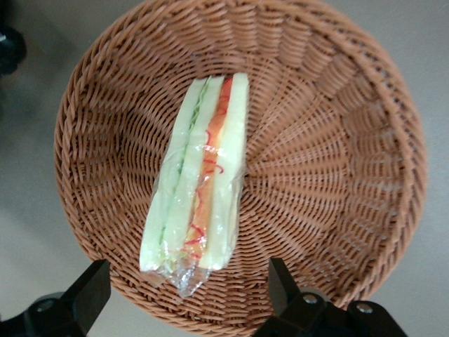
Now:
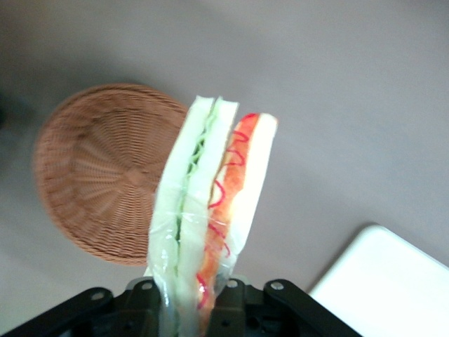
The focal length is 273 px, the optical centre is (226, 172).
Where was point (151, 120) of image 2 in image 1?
[277, 77]
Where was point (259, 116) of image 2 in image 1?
moved
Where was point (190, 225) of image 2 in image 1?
moved
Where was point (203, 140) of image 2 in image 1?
moved
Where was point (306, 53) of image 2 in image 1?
out of view
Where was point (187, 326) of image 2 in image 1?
moved
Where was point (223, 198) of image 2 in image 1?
moved
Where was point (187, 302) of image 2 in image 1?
moved
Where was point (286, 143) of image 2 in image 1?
out of view
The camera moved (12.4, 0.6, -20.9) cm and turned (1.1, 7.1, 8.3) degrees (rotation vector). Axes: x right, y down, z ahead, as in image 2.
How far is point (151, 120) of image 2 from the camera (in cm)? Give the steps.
In image 1: (277, 77)
Lens distortion: small
Corrected for the turn = (277, 77) rotated by (-1.1, -7.1, -8.3) degrees = (229, 80)
Shift in x = 229 - 151 = 78 px
Pixels from centre = 229 - 226 = 3 px
Depth = (focal length * move right - pixels from centre * move ahead) / shift = (273 * 12.4 - 3 * (-20.9)) / 78 = (3385.2 - (-62.7)) / 78 = 3447.9 / 78 = 44.2 cm
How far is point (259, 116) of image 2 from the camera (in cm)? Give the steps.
In image 1: it moved, so can't triangulate
Depth: about 15.8 cm
